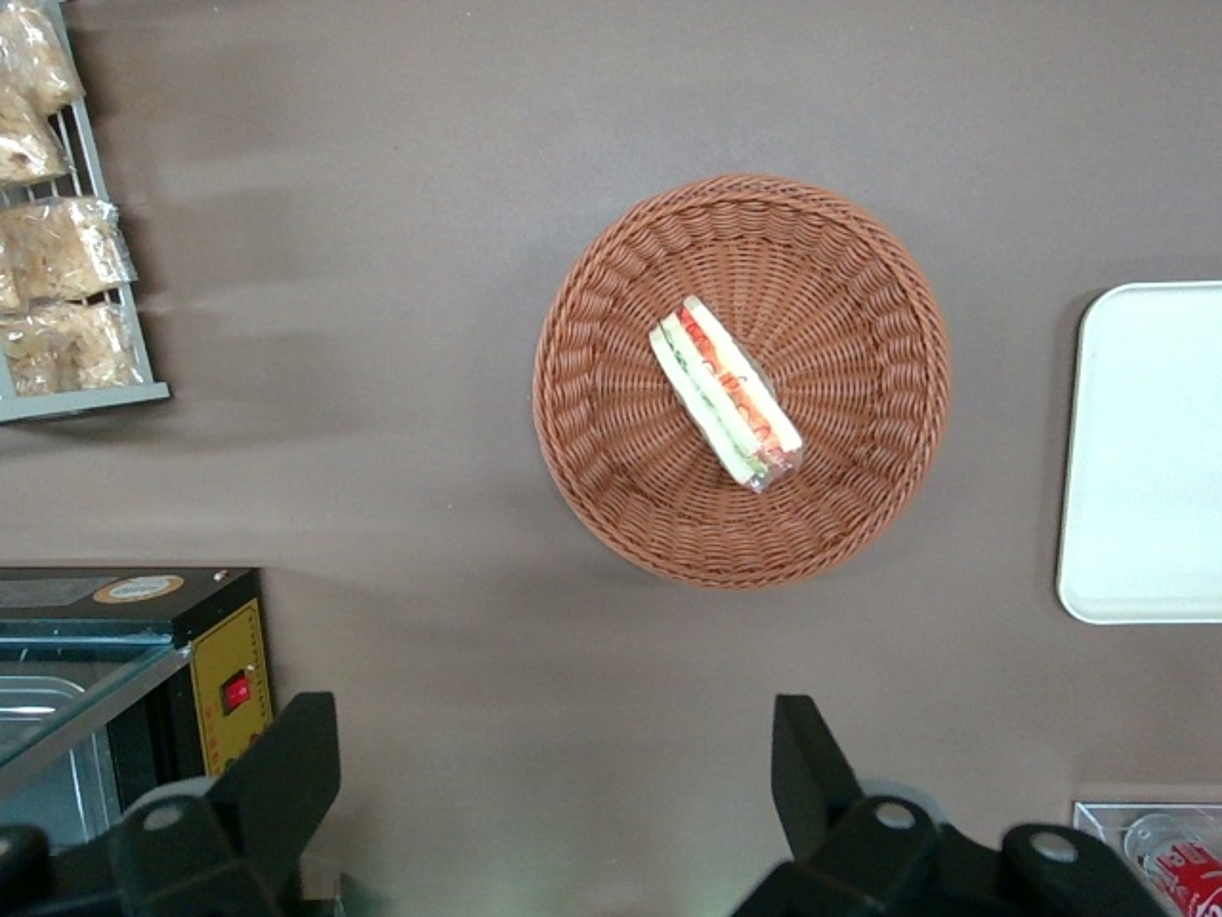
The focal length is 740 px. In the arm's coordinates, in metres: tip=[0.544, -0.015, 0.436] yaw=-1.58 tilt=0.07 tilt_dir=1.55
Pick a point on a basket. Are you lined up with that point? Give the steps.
Basket: pixel (841, 251)
Going straight down, the gripper lands at: (634, 446)
Gap right in the image ~ 0.148 m
Gap up in the image ~ 0.143 m
Image right, in the arm's axes = (cos(yaw), sin(yaw)) = (cos(-1.58), sin(-1.58)) = (-0.009, -1.000)
Image up, in the arm's axes = (-sin(yaw), cos(yaw)) = (1.000, -0.009)
Move = gap right * image right + gap up * image up = 0.148 * (-0.009, -1.000) + 0.143 * (1.000, -0.009) = (0.142, -0.149) m
Goal = tip + move = (0.544, -0.015) + (0.142, -0.149) = (0.686, -0.164) m
Length of the move = sqrt(0.142**2 + (-0.149)**2) = 0.206 m
Lined up (within 0.02 m)? 0.206 >= 0.02, so no
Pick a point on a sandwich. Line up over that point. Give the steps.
Sandwich: pixel (728, 394)
Going straight down, the gripper lands at: (634, 446)
Gap right in the image ~ 0.066 m
Gap up in the image ~ 0.047 m
Image right, in the arm's axes = (cos(yaw), sin(yaw)) = (cos(-1.58), sin(-1.58)) = (-0.009, -1.000)
Image up, in the arm's axes = (-sin(yaw), cos(yaw)) = (1.000, -0.009)
Move = gap right * image right + gap up * image up = 0.066 * (-0.009, -1.000) + 0.047 * (1.000, -0.009) = (0.046, -0.066) m
Goal = tip + move = (0.544, -0.015) + (0.046, -0.066) = (0.590, -0.081) m
Length of the move = sqrt(0.046**2 + (-0.066)**2) = 0.080 m
Lined up before moving (within 0.02 m)? 0.080 >= 0.02, so no
